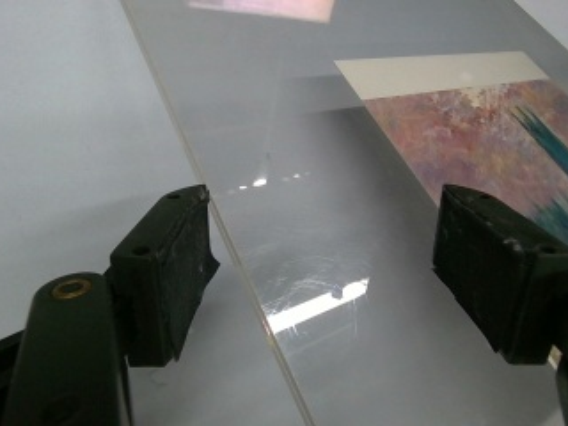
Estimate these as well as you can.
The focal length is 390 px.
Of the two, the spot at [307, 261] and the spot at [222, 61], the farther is the spot at [222, 61].
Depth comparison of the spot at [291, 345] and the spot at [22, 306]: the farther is the spot at [291, 345].
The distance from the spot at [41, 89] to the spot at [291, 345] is twelve centimetres.
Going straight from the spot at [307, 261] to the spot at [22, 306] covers nine centimetres.
